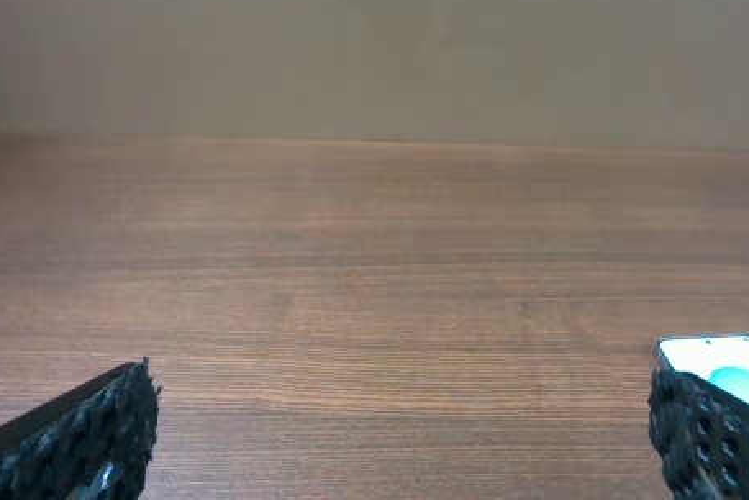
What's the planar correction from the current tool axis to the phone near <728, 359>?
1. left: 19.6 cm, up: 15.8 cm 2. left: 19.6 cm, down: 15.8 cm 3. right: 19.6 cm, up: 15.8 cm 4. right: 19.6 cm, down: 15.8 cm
4
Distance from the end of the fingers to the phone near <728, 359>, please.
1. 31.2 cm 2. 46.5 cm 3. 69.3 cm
1
